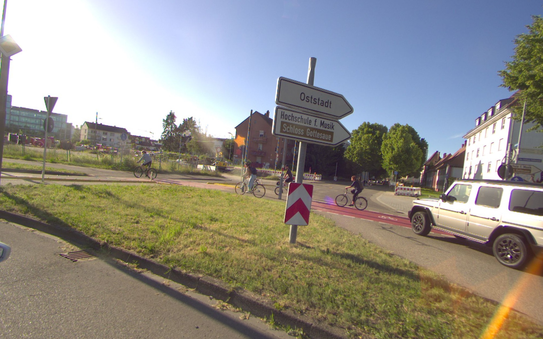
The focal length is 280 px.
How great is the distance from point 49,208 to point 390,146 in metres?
52.2

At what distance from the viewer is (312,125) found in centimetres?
513

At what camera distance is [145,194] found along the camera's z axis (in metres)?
9.44

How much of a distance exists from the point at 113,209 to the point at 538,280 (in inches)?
362

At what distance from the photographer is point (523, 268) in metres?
6.13

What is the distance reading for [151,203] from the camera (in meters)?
8.00

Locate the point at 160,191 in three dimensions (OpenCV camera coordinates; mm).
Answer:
(-4284, 547, 10636)

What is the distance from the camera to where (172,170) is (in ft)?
79.9

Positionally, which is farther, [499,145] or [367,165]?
[367,165]

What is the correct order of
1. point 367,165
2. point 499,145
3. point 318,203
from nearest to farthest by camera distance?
point 318,203 → point 499,145 → point 367,165

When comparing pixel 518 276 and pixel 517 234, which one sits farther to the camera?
pixel 517 234

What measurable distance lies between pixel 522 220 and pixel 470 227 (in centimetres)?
130

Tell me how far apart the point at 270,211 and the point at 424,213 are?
5.01 m

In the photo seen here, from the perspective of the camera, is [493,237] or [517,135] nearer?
[493,237]

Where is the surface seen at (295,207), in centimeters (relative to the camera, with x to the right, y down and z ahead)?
(42, 53, 512)

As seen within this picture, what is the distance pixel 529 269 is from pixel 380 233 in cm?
343

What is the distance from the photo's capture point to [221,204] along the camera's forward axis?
9.32 meters

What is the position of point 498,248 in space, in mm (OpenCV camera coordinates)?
(5318, 1625, 6577)

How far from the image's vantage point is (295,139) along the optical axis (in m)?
4.93

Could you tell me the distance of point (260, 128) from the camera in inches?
2420

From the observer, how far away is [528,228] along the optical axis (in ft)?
20.0

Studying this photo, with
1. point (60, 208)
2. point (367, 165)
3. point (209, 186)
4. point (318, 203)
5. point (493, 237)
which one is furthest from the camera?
point (367, 165)

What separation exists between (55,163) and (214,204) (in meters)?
18.8
